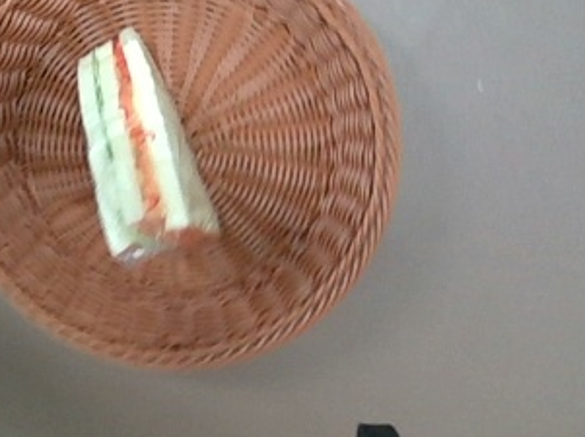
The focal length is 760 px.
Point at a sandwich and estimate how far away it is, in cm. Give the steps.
Position in the image: (138, 148)
Opposite edges: (88, 157), (180, 126)
Span in the image = √((180 − 88)² + (157 − 126)²) = 97 px
True span ≈ 5.9 cm
Depth = focal length × true span ÷ span in the image = 760 × 5.9 ÷ 97 = 46.2 cm
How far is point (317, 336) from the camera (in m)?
0.56
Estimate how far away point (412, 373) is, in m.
0.56
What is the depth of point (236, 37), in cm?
49.6
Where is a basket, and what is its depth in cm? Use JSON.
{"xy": [298, 105], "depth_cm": 50.5}
